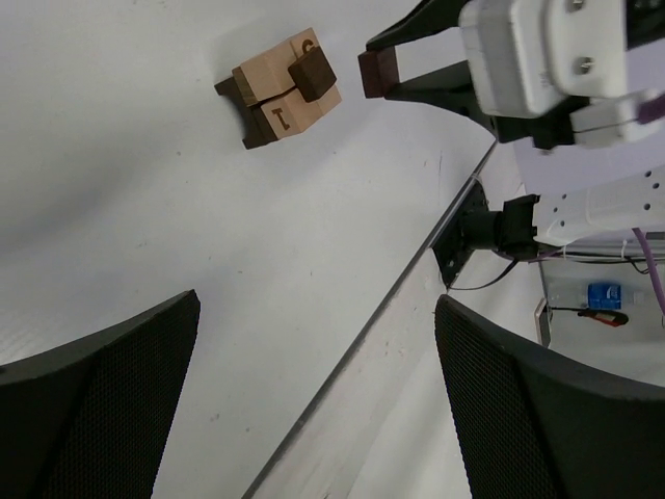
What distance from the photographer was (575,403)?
2.44 inches

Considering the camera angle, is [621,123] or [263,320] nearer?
[621,123]

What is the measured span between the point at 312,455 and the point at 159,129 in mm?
353

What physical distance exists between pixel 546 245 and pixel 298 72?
1.409 ft

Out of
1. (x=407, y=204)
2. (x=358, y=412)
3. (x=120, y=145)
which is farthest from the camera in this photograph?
(x=407, y=204)

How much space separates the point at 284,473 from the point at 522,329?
713 mm

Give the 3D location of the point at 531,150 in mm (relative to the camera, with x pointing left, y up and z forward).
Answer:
(-410, 208, 826)

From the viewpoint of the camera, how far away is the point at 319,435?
440 millimetres

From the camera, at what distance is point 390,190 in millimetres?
532

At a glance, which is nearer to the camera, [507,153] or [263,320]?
[263,320]

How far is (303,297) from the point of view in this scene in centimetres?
42.2

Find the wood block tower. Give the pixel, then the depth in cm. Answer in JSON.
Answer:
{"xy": [282, 99], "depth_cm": 30.4}

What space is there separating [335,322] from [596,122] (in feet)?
1.173

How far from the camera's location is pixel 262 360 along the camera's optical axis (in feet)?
1.264

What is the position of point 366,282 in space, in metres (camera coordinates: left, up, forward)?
(-0.043, -0.037, 0.499)

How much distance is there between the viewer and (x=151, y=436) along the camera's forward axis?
112 millimetres

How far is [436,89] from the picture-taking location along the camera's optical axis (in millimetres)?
245

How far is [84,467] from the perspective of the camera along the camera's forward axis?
0.083 m
